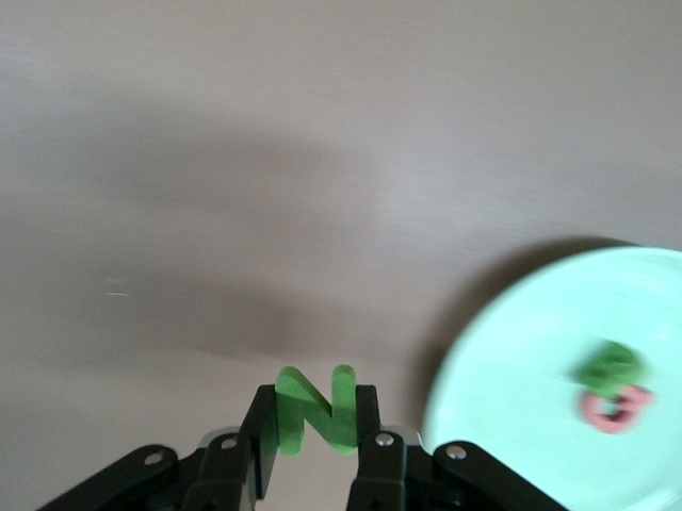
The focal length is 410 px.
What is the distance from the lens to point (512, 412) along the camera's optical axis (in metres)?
0.231

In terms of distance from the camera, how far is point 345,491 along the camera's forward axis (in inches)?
9.39

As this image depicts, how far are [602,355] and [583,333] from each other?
0.057 ft

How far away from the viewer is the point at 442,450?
0.110 m

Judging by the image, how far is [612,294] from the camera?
0.718 feet

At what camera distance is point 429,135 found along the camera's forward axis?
0.208m

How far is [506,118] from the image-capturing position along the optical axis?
209 mm

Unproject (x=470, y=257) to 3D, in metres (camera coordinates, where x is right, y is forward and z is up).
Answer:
(0.068, 0.220, 0.000)

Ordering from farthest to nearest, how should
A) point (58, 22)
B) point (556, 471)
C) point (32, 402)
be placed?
1. point (556, 471)
2. point (32, 402)
3. point (58, 22)

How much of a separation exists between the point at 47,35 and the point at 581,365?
318mm

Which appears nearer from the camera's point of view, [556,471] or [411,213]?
[411,213]

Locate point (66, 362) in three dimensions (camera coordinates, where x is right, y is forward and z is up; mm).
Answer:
(-147, 216, -56)

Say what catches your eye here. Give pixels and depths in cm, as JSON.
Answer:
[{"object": "pale green plate", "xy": [512, 362], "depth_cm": 22.4}, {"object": "green letter", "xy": [610, 365], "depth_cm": 22.3}]

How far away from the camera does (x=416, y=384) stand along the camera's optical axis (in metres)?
0.230

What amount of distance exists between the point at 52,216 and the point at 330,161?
0.463 ft

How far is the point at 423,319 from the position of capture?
22.4 cm

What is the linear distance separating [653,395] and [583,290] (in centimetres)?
8.2

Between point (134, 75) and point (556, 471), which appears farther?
point (556, 471)
